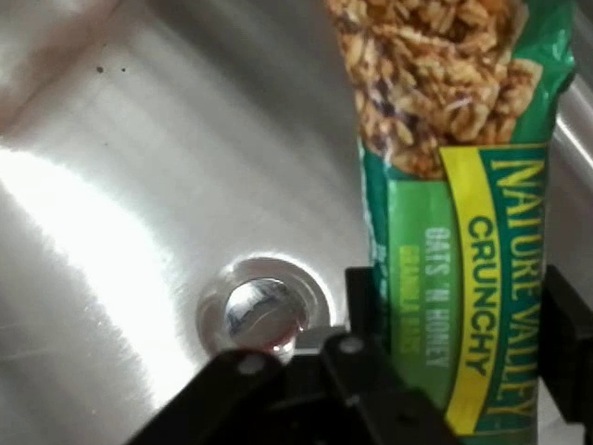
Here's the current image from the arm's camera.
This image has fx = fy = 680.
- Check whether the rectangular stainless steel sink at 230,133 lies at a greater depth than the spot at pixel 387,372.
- Yes
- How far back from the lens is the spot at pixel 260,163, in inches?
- 12.7 in or so.
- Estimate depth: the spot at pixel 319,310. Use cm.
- 33.9 cm, roughly.
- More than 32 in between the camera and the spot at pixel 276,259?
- No
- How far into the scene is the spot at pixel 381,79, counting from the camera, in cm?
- Around 13.5 cm.
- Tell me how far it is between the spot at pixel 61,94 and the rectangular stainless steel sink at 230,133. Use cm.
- Somewhere around 7.9 cm.
